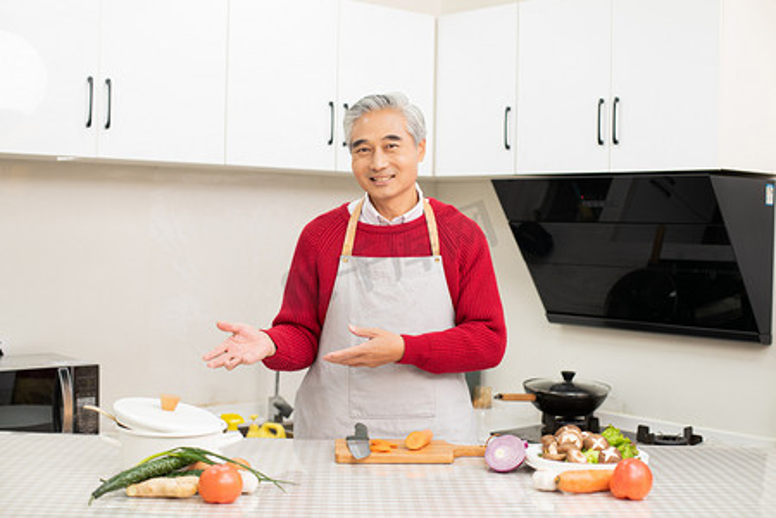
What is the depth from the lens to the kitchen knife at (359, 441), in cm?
162.9
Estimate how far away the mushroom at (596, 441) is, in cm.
153.2
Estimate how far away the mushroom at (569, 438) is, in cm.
153.4
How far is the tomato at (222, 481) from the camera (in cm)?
135.8
